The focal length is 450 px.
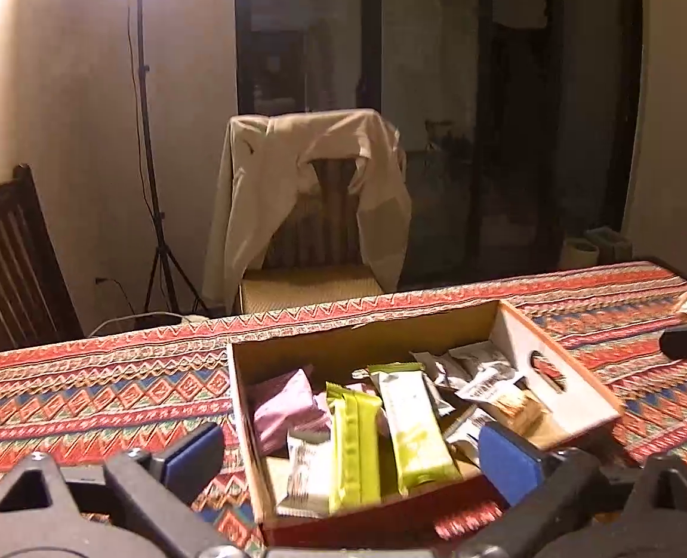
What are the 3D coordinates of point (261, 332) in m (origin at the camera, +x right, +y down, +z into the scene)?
(-0.111, 0.071, 0.593)

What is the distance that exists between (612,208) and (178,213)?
8.263 ft

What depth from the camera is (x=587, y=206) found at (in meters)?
2.430

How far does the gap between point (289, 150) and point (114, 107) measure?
739mm

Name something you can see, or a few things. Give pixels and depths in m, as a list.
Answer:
- wrappers [416,428]: 0.384 m
- tabletop [58,398]: 0.453 m
- cardboard box [521,333]: 0.484 m

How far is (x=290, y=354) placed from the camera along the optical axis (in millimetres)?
466

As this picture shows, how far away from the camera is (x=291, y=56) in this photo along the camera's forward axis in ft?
5.687

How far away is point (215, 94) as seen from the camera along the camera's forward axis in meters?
1.609

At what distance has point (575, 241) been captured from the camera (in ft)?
7.351

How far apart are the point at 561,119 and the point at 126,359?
2431 mm

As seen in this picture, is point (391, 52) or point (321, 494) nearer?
point (321, 494)

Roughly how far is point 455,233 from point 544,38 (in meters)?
1.212

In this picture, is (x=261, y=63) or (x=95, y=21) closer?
(x=95, y=21)

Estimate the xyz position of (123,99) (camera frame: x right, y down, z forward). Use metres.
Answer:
(-0.782, -0.655, 1.364)

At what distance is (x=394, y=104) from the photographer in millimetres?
1951

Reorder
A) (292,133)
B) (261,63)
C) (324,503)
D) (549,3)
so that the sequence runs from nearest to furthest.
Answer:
(324,503)
(292,133)
(261,63)
(549,3)

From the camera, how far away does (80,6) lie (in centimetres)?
111.5

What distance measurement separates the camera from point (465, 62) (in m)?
1.941
